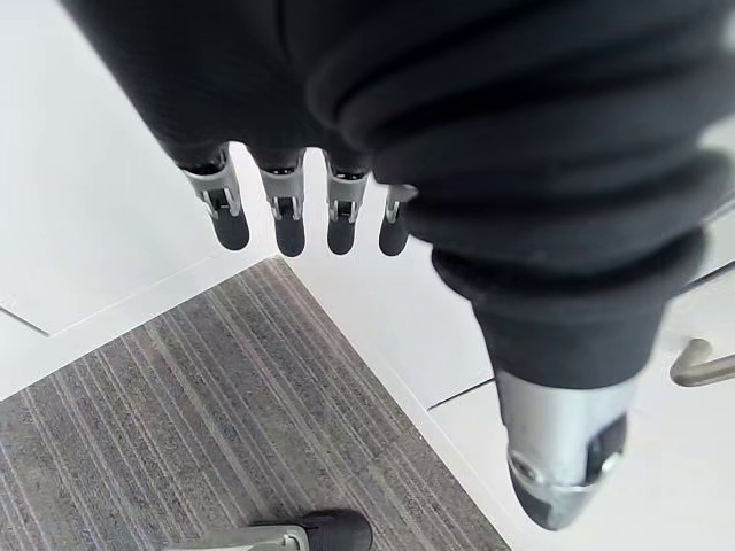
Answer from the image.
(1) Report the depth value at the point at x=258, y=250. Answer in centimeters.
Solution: The camera is 67.5 cm from the point at x=258, y=250.
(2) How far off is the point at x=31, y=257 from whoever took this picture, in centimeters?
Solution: The camera is 37.1 cm from the point at x=31, y=257.
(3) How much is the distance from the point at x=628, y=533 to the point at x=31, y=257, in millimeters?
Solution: My estimate is 639 mm.
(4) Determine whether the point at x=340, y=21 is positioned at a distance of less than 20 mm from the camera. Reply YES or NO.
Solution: NO
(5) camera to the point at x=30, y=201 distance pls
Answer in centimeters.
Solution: 32.3 cm.
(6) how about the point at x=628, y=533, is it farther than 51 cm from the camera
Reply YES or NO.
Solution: NO
